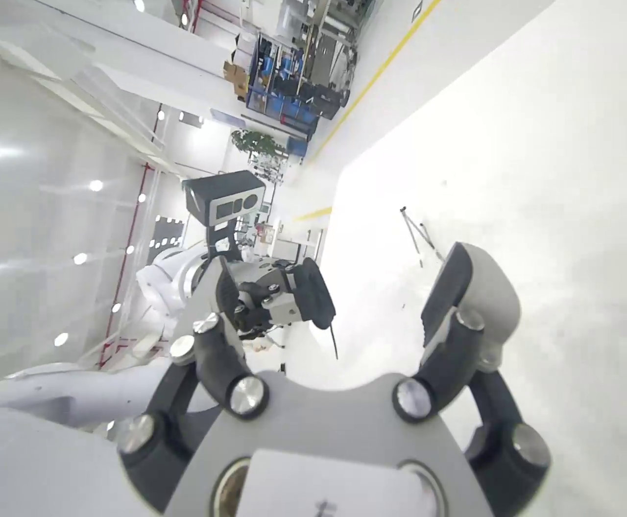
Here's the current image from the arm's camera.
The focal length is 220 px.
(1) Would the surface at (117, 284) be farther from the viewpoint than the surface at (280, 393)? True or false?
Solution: True
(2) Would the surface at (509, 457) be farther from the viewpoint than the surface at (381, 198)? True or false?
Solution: False
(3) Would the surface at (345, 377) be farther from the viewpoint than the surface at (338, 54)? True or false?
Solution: False
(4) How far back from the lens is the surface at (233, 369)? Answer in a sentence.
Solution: As far as I can tell, the surface at (233, 369) is 2.7 in from the camera.
